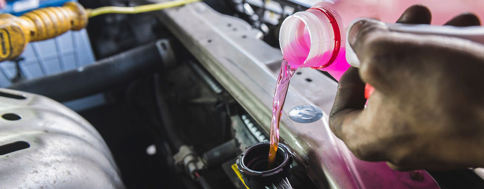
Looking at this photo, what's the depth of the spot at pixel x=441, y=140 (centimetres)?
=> 22.6 cm
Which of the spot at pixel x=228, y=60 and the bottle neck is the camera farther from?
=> the spot at pixel x=228, y=60
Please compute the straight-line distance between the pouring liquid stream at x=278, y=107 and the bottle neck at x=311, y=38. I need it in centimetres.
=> 7.4 cm
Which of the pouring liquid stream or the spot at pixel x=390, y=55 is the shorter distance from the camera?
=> the spot at pixel x=390, y=55
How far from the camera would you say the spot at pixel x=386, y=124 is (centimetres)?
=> 23.6 cm
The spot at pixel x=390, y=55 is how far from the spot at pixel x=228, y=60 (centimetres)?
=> 30.8 cm
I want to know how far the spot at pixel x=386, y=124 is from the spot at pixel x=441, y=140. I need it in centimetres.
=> 3.0 cm
